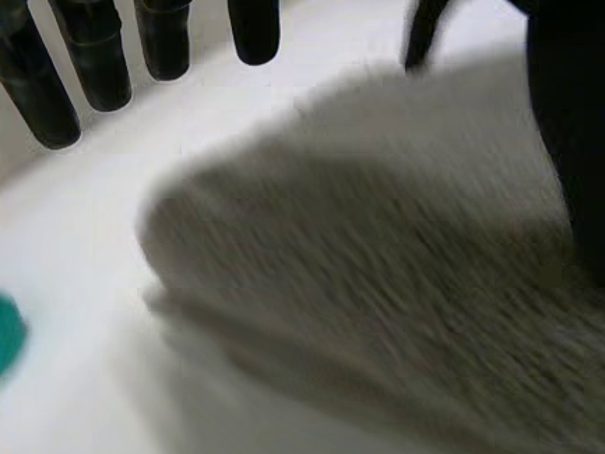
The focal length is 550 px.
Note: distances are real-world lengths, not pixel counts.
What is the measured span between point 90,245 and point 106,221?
28mm

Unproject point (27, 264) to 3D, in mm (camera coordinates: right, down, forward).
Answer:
(-197, 27, 380)

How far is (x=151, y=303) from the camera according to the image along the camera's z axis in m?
0.27

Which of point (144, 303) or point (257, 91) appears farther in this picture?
point (257, 91)

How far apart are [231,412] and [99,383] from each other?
75 millimetres

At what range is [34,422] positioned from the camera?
0.23 metres

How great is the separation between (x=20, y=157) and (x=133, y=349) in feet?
1.60

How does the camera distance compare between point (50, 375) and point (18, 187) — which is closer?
point (50, 375)

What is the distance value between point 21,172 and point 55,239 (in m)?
0.29

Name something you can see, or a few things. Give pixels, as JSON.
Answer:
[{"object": "nap", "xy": [411, 294]}]

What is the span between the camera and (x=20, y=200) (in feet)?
1.78

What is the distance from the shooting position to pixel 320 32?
560mm

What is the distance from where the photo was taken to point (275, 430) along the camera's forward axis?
0.18 metres

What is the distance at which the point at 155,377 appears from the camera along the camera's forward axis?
223mm

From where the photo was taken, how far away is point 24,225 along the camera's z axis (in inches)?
18.14

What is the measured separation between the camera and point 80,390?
0.23 m

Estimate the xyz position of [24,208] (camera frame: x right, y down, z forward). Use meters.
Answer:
(-0.265, -0.018, 0.510)

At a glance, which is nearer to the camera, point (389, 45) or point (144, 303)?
point (144, 303)
